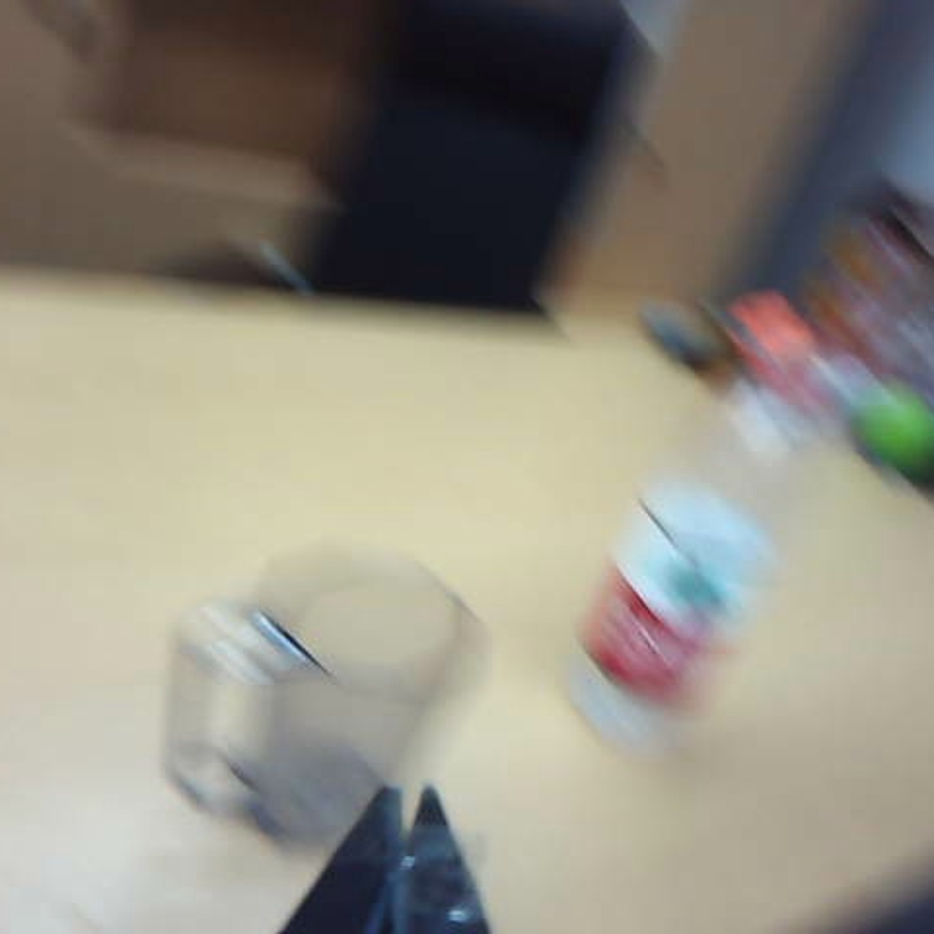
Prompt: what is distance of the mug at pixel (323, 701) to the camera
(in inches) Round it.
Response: About 12 inches.

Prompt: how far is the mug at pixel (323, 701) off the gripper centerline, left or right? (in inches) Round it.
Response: Left: 2 inches.

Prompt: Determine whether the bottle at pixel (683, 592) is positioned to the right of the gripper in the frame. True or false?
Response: True.

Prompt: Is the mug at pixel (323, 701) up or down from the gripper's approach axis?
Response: Down.

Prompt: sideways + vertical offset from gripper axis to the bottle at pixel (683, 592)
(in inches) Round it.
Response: Right: 4 inches; down: 7 inches.

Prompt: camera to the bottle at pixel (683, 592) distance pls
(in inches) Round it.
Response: About 17 inches.

